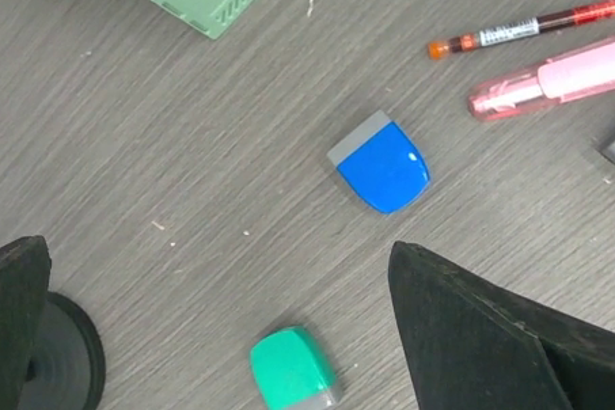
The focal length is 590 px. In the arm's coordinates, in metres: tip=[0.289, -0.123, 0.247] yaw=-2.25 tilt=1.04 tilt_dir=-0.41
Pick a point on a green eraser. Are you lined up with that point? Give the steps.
Green eraser: pixel (296, 380)
Spot straight below the gripper: (374, 245)
Offset right in the picture: about -0.045 m
Offset up in the picture: about -0.080 m
Picture right, in the arm's axes = (cos(yaw), sin(yaw)) = (cos(-2.25), sin(-2.25)) = (-0.628, -0.778)
Picture up, in the arm's axes = (-sin(yaw), cos(yaw)) = (0.778, -0.628)
Move = offset right * picture right + offset up * picture up = -0.045 * (-0.628, -0.778) + (-0.080) * (0.778, -0.628) = (-0.034, 0.085) m
Target = tip + move = (0.289, -0.123) + (-0.034, 0.085) = (0.255, -0.038) m
Length of the move = sqrt((-0.034)^2 + 0.085^2) = 0.092 m
Lined up (within 0.02 m)? 0.092 >= 0.02, so no
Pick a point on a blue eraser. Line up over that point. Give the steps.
Blue eraser: pixel (376, 156)
Spot straight below the gripper: (374, 245)
Offset right in the picture: about 0.007 m
Offset up in the picture: about 0.052 m
Picture right, in the arm's axes = (cos(yaw), sin(yaw)) = (cos(-2.25), sin(-2.25)) = (-0.628, -0.778)
Picture up, in the arm's axes = (-sin(yaw), cos(yaw)) = (0.778, -0.628)
Move = offset right * picture right + offset up * picture up = 0.007 * (-0.628, -0.778) + 0.052 * (0.778, -0.628) = (0.036, -0.038) m
Target = tip + move = (0.289, -0.123) + (0.036, -0.038) = (0.325, -0.161) m
Length of the move = sqrt(0.036^2 + (-0.038)^2) = 0.052 m
Lined up to begin with (within 0.02 m)? 0.052 >= 0.02, so no
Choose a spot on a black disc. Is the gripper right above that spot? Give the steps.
Black disc: pixel (60, 397)
Spot straight below the gripper: (374, 245)
Offset right in the picture: about -0.227 m
Offset up in the picture: about -0.109 m
Picture right, in the arm's axes = (cos(yaw), sin(yaw)) = (cos(-2.25), sin(-2.25)) = (-0.628, -0.778)
Picture up, in the arm's axes = (-sin(yaw), cos(yaw)) = (0.778, -0.628)
Move = offset right * picture right + offset up * picture up = -0.227 * (-0.628, -0.778) + (-0.109) * (0.778, -0.628) = (0.058, 0.245) m
Target = tip + move = (0.289, -0.123) + (0.058, 0.245) = (0.347, 0.122) m
Length of the move = sqrt(0.058^2 + 0.245^2) = 0.252 m
Lined up (within 0.02 m)? 0.252 >= 0.02, so no
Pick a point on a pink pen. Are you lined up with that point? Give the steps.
Pink pen: pixel (604, 67)
Spot straight below the gripper: (374, 245)
Offset right in the picture: about 0.125 m
Offset up in the picture: about 0.093 m
Picture right, in the arm's axes = (cos(yaw), sin(yaw)) = (cos(-2.25), sin(-2.25)) = (-0.628, -0.778)
Picture up, in the arm's axes = (-sin(yaw), cos(yaw)) = (0.778, -0.628)
Move = offset right * picture right + offset up * picture up = 0.125 * (-0.628, -0.778) + 0.093 * (0.778, -0.628) = (-0.006, -0.156) m
Target = tip + move = (0.289, -0.123) + (-0.006, -0.156) = (0.283, -0.279) m
Length of the move = sqrt((-0.006)^2 + (-0.156)^2) = 0.156 m
Lined up (within 0.02 m)? 0.156 >= 0.02, so no
